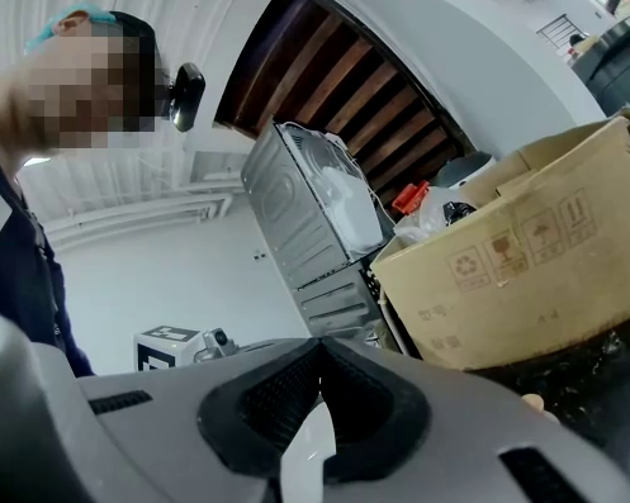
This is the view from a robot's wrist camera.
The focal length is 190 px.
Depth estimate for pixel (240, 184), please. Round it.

Maybe 2.1 metres.

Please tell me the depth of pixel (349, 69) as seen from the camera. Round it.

Estimated at 1.0 metres.

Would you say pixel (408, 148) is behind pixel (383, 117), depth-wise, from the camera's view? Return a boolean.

true

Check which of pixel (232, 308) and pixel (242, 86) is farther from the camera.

Pixel (232, 308) is the more distant one.

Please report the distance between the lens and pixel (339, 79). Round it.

Roughly 1.1 metres from the viewpoint.

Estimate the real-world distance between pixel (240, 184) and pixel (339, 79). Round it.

Approximately 1.6 metres.

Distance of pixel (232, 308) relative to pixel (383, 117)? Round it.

It's about 2.5 metres.

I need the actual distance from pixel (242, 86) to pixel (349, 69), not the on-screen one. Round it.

My estimate is 0.9 metres.

